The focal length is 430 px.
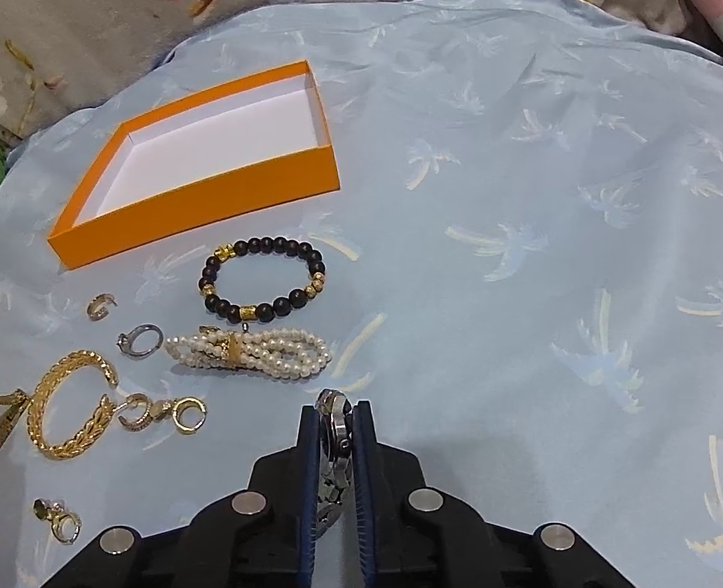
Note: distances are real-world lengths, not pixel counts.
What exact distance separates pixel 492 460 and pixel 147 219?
23.7cm

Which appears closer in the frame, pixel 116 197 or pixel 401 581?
pixel 401 581

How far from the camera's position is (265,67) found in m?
0.412

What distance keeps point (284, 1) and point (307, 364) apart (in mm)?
518

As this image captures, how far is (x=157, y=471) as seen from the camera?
0.476ft

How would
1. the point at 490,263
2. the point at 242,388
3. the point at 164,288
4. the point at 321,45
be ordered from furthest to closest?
the point at 321,45
the point at 164,288
the point at 490,263
the point at 242,388

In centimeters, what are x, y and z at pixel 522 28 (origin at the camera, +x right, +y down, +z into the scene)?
(18.1, -29.3, 38.2)

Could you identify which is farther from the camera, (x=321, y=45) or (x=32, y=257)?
(x=321, y=45)

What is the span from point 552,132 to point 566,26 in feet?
1.037

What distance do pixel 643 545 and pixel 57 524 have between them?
0.737 feet

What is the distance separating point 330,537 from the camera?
121 millimetres

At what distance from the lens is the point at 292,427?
153 millimetres

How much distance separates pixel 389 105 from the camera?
13.12 inches

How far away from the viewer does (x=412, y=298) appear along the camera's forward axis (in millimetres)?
187

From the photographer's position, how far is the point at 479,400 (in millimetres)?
148

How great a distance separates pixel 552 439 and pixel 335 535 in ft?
0.263

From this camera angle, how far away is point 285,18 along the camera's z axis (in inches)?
17.49

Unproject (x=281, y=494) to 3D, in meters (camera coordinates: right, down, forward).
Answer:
(-0.016, 0.040, 0.078)

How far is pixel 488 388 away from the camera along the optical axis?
5.90 inches

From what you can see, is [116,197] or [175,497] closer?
[175,497]

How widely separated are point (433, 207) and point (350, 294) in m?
0.075

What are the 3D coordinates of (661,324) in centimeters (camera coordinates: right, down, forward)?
(13.1, 1.1, 15.2)

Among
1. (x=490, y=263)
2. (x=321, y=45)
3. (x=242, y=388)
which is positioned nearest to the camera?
(x=242, y=388)
